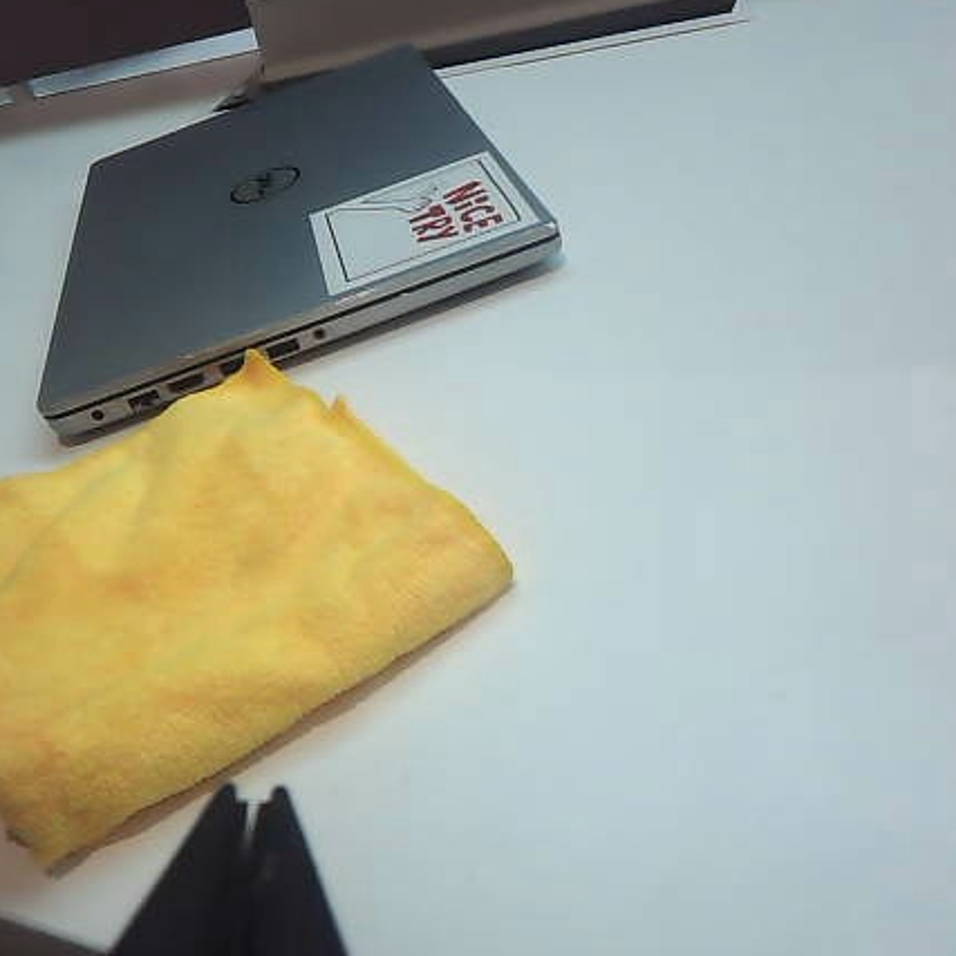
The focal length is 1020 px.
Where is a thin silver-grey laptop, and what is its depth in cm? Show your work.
Position in the image: (263, 238)
Opposite edges: (57, 305), (487, 138)
Span in the image = √((487 − 57)² + (305 − 138)²) = 461 px
Actual span ≈ 22.9 cm
Distance from the camera = focal length × actual span / span in the image = 1020 × 22.9 / 461 = 50.7 cm
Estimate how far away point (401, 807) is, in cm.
24.2
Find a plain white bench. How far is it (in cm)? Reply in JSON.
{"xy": [786, 484], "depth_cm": 28.5}
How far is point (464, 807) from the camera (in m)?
0.237
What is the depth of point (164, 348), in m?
0.431
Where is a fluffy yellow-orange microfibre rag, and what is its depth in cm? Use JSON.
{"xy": [191, 607], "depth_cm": 29.9}
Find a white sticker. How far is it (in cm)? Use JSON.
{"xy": [433, 218], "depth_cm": 45.2}
